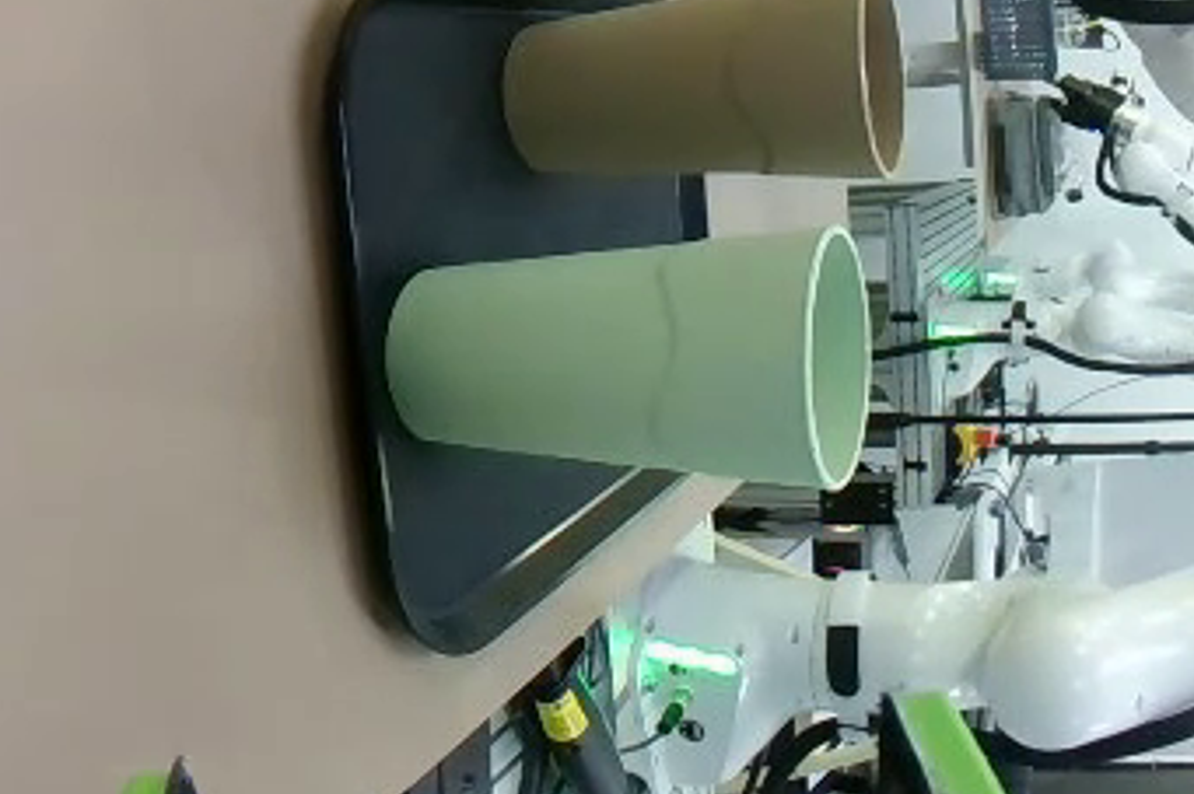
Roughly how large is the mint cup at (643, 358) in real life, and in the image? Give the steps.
Real size ≈ 17.4 cm
Endpoints: (386, 358), (870, 358)
Size in pixels = 870 - 386 = 484 px
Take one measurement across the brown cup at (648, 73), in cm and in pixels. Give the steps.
Real size ≈ 16.9 cm
Endpoints: (505, 73), (901, 73)
Size in pixels = 901 - 505 = 396 px
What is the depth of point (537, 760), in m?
0.83
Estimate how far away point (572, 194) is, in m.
0.60
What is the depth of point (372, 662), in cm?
44.6
